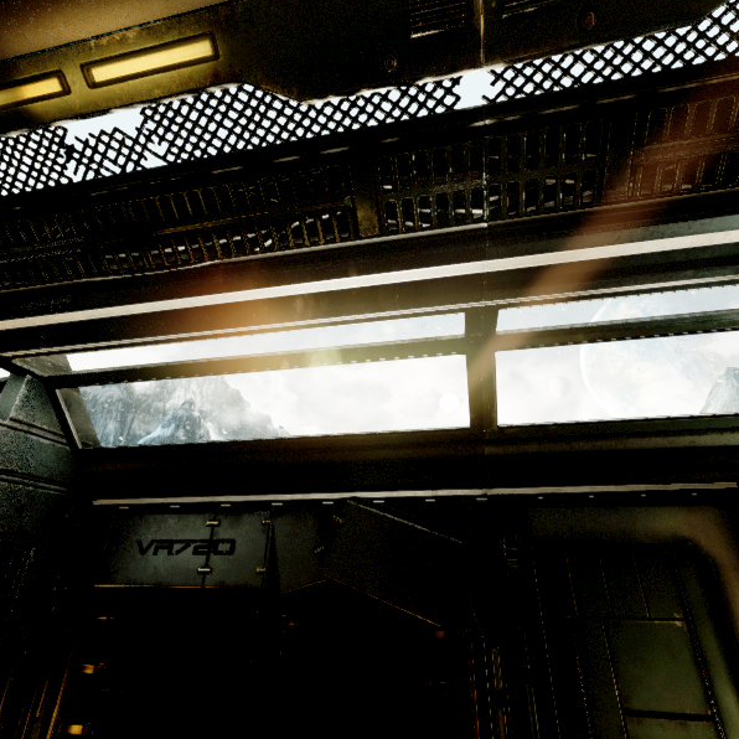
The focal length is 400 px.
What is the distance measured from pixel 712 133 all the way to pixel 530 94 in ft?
2.48

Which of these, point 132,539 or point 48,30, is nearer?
point 48,30

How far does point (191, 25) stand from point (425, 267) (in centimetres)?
143

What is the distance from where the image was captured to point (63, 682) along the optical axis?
311cm

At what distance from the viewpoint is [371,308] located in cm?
241

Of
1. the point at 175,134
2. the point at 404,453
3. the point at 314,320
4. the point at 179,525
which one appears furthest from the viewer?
the point at 179,525

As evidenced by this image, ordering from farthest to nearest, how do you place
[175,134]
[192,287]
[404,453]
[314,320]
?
[404,453] → [314,320] → [192,287] → [175,134]

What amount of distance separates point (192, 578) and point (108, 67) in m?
3.41

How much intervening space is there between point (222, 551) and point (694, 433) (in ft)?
12.2

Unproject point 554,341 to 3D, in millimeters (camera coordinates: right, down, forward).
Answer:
(1245, -182, 2639)

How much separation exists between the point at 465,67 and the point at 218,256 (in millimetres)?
1442

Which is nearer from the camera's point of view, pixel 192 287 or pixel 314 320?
pixel 192 287

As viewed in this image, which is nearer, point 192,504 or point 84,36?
point 84,36

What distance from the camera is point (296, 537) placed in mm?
3238

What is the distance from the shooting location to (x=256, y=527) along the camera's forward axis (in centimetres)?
336

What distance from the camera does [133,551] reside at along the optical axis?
3494mm

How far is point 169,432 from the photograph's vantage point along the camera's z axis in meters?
38.2

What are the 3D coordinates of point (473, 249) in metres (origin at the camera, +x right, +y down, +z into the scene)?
(0.51, -0.59, 1.97)

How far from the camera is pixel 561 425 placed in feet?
9.21

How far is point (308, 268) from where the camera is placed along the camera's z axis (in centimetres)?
211

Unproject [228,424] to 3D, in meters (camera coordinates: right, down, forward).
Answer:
(-18.65, 7.44, 52.99)

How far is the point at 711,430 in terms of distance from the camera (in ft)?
8.69

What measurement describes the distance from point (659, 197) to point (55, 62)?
109 inches
